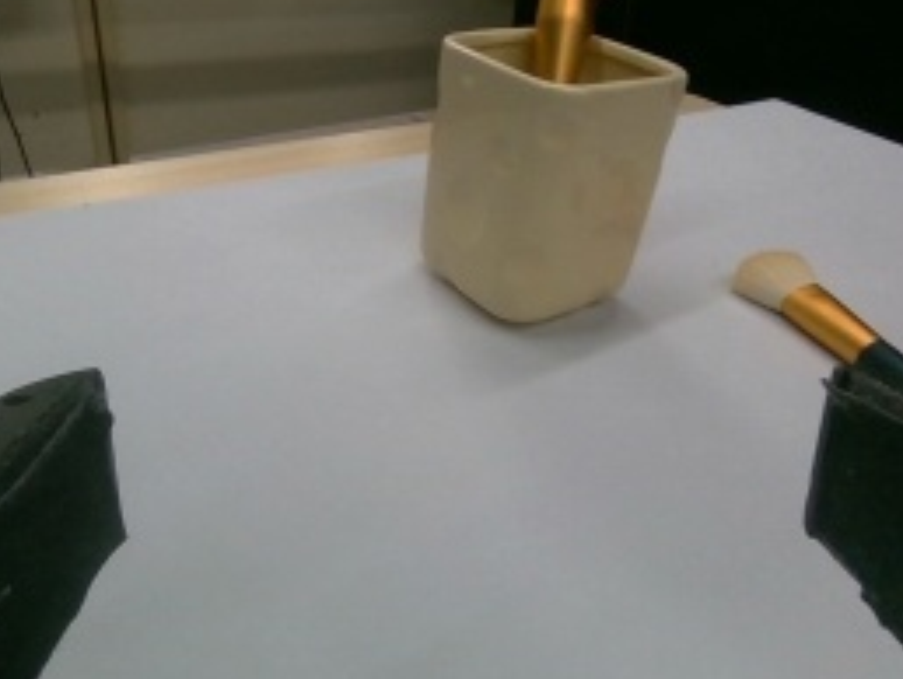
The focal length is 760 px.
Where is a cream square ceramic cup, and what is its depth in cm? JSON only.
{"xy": [547, 148], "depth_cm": 28.5}
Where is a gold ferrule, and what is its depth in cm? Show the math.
Position in the image: (813, 309)
Edge pixels: (791, 291), (863, 352)
Apparent span = sqrt((863 - 791)^2 + (352 - 291)^2) = 94 px
Physical span: about 4.3 cm
Depth = focal length * physical span / apparent span = 760 * 4.3 / 94 = 34.8 cm
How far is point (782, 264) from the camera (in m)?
0.368
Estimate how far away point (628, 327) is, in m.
0.348
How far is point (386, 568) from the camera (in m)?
0.229
